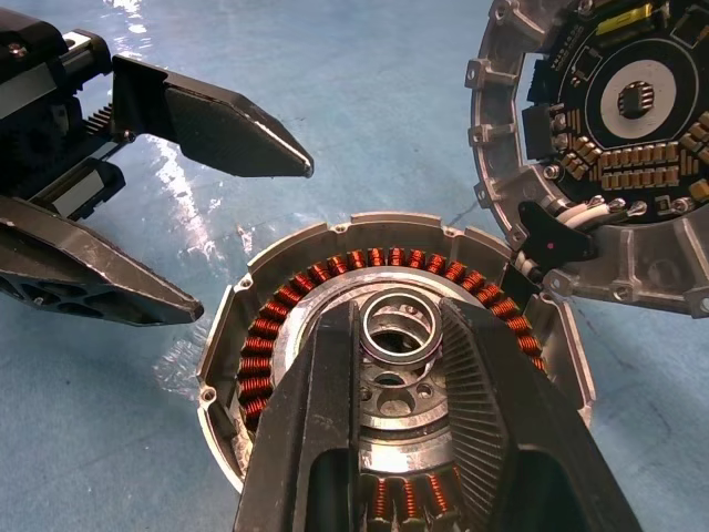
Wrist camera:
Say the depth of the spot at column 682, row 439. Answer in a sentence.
The spot at column 682, row 439 is at a depth of 12.4 centimetres.
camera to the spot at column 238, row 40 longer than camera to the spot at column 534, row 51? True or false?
true
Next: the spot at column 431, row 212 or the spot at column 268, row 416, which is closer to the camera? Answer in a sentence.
In the depth comparison of the spot at column 431, row 212 and the spot at column 268, row 416, the closer one is the spot at column 268, row 416.
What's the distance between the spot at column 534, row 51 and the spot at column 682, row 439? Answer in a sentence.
Measured in 3D, the distance from the spot at column 534, row 51 to the spot at column 682, row 439 is 11.6 centimetres.
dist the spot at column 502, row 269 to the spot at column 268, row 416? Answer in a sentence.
distance from the spot at column 502, row 269 to the spot at column 268, row 416 is roughly 8.9 centimetres
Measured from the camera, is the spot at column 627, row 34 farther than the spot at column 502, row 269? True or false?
false
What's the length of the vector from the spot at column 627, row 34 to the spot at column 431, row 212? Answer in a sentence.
A string stretched from the spot at column 627, row 34 to the spot at column 431, row 212 would measure 10.1 centimetres.
